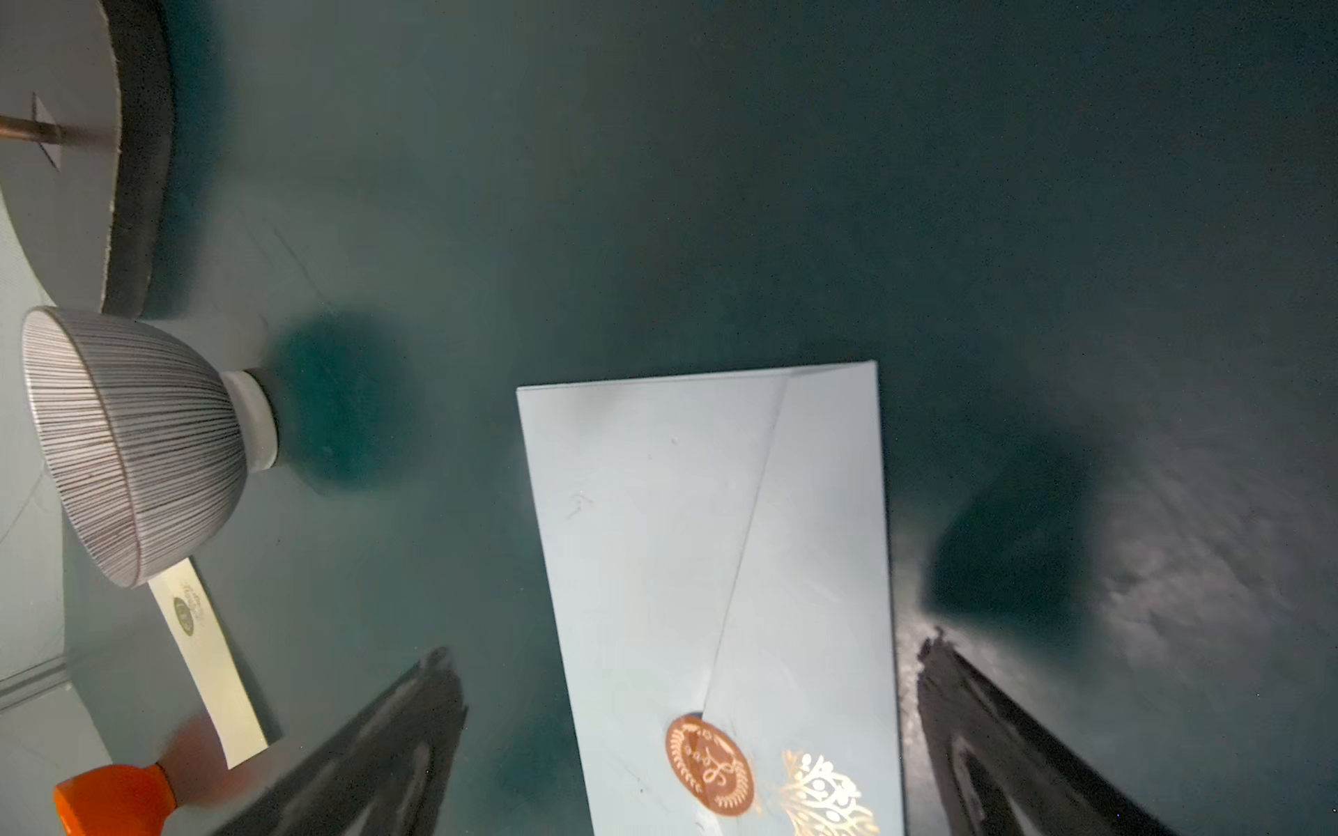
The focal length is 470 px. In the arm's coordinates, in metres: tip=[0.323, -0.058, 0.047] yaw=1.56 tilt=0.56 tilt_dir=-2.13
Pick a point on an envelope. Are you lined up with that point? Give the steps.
Envelope: pixel (708, 483)
Where the gripper would land: (746, 589)
Offset right in the image ≈ -0.011 m
Offset up in the image ≈ 0.026 m
Image right, in the arm's axes = (cos(yaw), sin(yaw)) = (cos(1.56), sin(1.56)) = (0.011, 1.000)
Image up, in the arm's axes = (-sin(yaw), cos(yaw)) = (-1.000, 0.011)
Move = offset right * image right + offset up * image up = -0.011 * (0.011, 1.000) + 0.026 * (-1.000, 0.011) = (-0.026, -0.011) m
Target = tip + move = (0.323, -0.058) + (-0.026, -0.011) = (0.297, -0.069) m
Distance to move = sqrt((-0.026)^2 + (-0.011)^2) = 0.028 m
Lined up (within 0.02 m)? 0.028 >= 0.02, so no
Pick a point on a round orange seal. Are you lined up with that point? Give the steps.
Round orange seal: pixel (708, 761)
Where the gripper would land: (746, 589)
Offset right in the image ≈ -0.011 m
Offset up in the image ≈ -0.057 m
Image right, in the arm's axes = (cos(yaw), sin(yaw)) = (cos(1.56), sin(1.56)) = (0.011, 1.000)
Image up, in the arm's axes = (-sin(yaw), cos(yaw)) = (-1.000, 0.011)
Move = offset right * image right + offset up * image up = -0.011 * (0.011, 1.000) + (-0.057) * (-1.000, 0.011) = (0.057, -0.012) m
Target = tip + move = (0.323, -0.058) + (0.057, -0.012) = (0.380, -0.070) m
Distance to move = sqrt(0.057^2 + (-0.012)^2) = 0.058 m
Lined up (within 0.02 m)? 0.058 >= 0.02, so no
